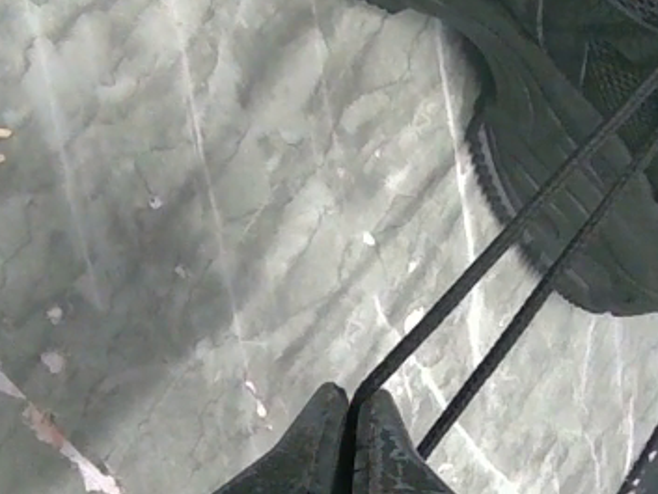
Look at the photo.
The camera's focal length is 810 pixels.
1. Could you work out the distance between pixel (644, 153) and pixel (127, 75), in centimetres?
approx 10.4 cm
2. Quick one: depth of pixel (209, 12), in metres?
Roughly 0.167 m.
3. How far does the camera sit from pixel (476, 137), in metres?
The depth is 0.217 m.
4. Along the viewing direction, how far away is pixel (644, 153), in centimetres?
It's 16.5 cm away.
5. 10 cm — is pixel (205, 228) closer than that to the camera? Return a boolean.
false
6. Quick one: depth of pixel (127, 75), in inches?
6.2 in.
